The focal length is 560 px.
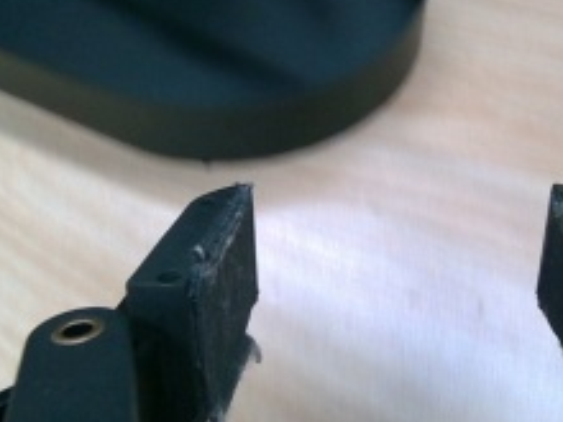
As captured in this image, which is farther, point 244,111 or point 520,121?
point 520,121

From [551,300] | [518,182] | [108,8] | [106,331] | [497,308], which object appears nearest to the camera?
[106,331]

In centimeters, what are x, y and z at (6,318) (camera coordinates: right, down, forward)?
(-7.9, 3.1, 17.3)

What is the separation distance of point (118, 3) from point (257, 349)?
0.171 metres

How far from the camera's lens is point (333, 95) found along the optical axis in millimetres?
178

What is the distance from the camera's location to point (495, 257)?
0.547 feet

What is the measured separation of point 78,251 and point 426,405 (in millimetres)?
115

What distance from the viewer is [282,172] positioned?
0.630 feet

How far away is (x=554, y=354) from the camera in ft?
0.486

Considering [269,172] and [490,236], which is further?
[269,172]

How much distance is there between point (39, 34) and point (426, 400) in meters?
0.208

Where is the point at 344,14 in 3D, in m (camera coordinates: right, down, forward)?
(0.027, -0.085, 0.236)

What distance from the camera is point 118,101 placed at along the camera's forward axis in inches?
7.09

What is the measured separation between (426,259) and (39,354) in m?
0.124

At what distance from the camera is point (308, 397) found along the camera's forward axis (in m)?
0.149

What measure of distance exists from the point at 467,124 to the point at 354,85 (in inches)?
1.90

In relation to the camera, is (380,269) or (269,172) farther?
(269,172)

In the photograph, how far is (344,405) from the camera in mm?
147

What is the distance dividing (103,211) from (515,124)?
147mm

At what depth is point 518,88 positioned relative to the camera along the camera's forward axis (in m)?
0.204

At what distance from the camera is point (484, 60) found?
214 millimetres

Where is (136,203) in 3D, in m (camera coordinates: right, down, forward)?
(-0.047, -0.003, 0.192)

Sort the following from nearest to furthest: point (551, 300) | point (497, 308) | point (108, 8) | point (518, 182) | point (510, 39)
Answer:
point (551, 300) → point (497, 308) → point (518, 182) → point (510, 39) → point (108, 8)
